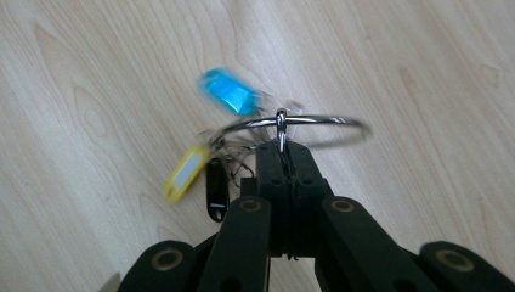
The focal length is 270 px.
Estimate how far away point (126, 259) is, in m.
0.200
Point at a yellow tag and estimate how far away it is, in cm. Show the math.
Pixel: (185, 174)
Edges: (166, 198), (204, 146)
Size in the image = sqrt((204 - 166)**2 + (198 - 146)**2) = 64 px
Real size ~ 4.9 cm
Distance = focal length * real size / size in the image = 270 * 4.9 / 64 = 20.7 cm
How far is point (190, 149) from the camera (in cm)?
20.1
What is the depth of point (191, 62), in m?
0.202
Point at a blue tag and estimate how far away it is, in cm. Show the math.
Pixel: (231, 94)
Edges: (204, 73), (257, 111)
Size in the image = sqrt((257 - 204)**2 + (111 - 73)**2) = 65 px
Real size ~ 5.0 cm
Distance = focal length * real size / size in the image = 270 * 5.0 / 65 = 20.8 cm
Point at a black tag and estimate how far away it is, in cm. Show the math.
Pixel: (216, 187)
Edges: (218, 158), (218, 222)
Size in the image = 222 - 158 = 64 px
Real size ~ 4.8 cm
Distance = focal length * real size / size in the image = 270 * 4.8 / 64 = 20.2 cm
